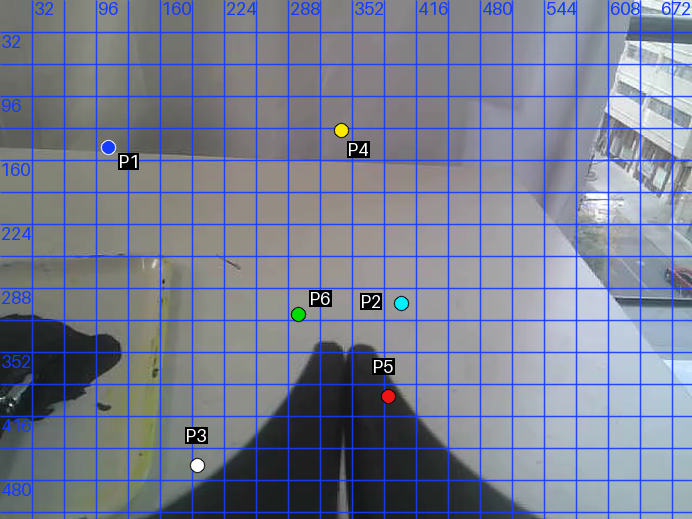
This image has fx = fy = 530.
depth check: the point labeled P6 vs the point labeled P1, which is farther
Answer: point labeled P1
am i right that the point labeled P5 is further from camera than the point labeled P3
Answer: No.
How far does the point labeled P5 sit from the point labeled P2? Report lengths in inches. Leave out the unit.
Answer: 14.7
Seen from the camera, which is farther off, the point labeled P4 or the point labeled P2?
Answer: point labeled P4
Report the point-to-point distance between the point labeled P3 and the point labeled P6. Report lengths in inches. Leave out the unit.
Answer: 6.0
